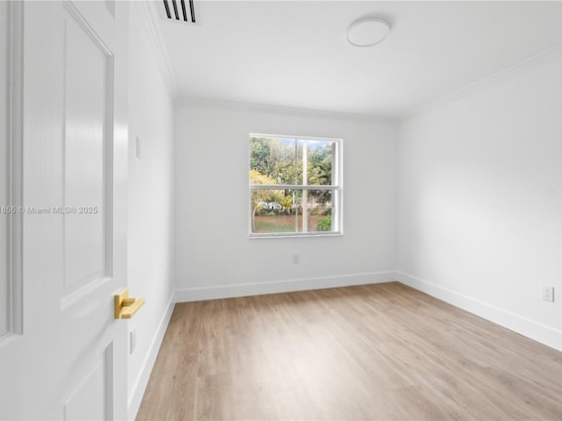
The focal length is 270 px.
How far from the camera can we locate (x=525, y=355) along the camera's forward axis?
2017 millimetres

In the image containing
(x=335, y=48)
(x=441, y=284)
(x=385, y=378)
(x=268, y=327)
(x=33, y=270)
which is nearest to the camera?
(x=33, y=270)

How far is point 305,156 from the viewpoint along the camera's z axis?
3675mm

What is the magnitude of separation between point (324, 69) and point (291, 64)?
12.4 inches

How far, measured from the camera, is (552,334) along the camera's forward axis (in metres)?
2.13

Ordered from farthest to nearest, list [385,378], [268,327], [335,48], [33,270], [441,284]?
[441,284] → [268,327] → [335,48] → [385,378] → [33,270]

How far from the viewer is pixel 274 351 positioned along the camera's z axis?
82.7 inches

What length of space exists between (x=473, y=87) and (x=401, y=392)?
2919 millimetres

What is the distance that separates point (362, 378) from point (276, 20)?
8.07 feet

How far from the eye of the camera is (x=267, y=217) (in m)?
3.54

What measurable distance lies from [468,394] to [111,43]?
2.41 metres

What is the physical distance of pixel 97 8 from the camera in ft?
2.21

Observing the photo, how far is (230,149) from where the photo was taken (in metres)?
3.30

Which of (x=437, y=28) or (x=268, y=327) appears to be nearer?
(x=437, y=28)

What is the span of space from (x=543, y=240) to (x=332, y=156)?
240 centimetres

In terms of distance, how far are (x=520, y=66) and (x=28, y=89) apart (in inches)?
131

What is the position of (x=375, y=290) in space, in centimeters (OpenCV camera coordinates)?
(126, 106, 354)

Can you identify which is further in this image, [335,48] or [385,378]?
[335,48]

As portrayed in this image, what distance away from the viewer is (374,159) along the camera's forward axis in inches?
151

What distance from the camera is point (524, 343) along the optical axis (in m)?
2.19

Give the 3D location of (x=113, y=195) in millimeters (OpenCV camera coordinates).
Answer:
(-472, -43, 770)

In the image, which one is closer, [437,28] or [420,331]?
[437,28]

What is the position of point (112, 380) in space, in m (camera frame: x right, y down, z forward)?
(-0.48, 0.49, 0.78)
